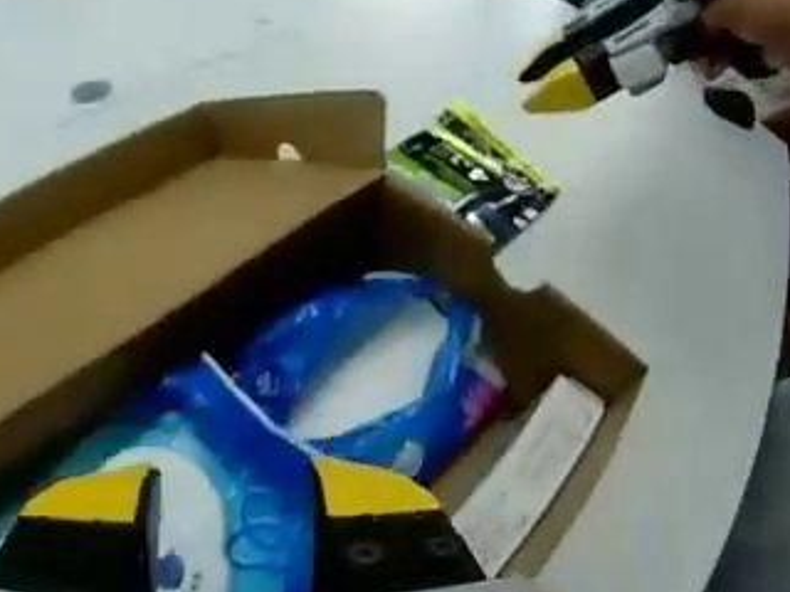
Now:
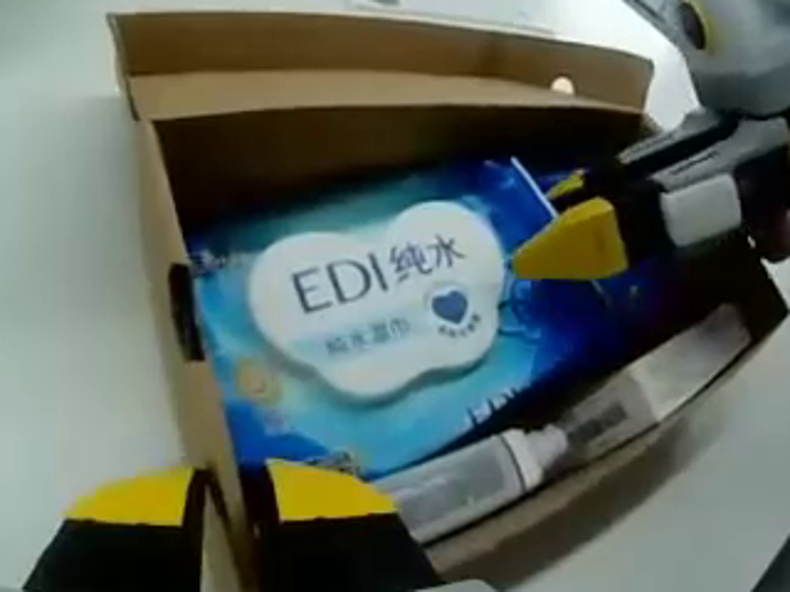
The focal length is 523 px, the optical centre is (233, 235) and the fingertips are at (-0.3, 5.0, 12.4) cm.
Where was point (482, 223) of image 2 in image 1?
[191, 443]
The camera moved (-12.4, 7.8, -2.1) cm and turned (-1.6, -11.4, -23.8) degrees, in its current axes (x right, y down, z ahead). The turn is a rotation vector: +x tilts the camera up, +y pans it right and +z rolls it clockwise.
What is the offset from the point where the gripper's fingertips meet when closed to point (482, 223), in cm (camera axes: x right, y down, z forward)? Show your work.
Same point in image 1: (191, 443)
Lens distortion: too large to triangulate
Depth by eye ≈ 21.4 cm
Right of the camera ≈ 11.1 cm
Down from the camera ≈ -0.5 cm
From the fingertips = (right, down, depth) - fingertips = (11.1, -0.5, 21.4) - (-0.3, 5.0, 12.4) = (11.4, -5.5, 9.0) cm
Would closing now pinch that exact spot? no
